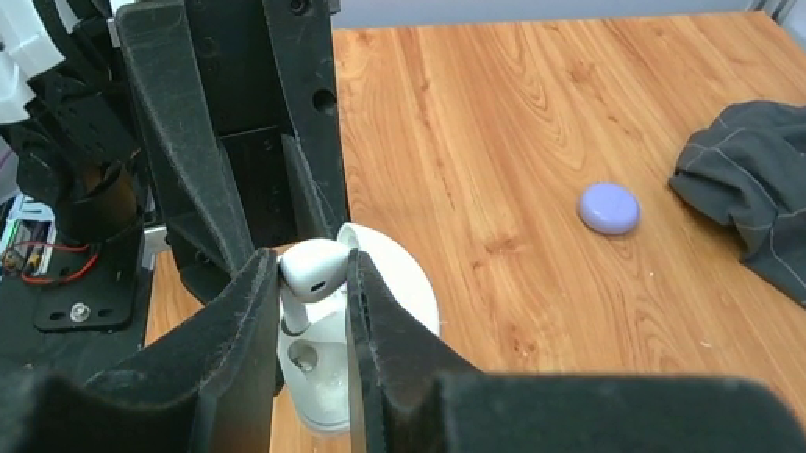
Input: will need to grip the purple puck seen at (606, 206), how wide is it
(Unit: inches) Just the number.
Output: 1.9
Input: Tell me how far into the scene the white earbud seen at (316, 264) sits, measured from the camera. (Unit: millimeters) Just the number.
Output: 136
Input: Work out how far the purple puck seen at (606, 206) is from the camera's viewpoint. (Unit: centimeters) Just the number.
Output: 50.4
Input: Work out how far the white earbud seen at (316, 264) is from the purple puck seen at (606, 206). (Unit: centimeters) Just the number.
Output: 43.2
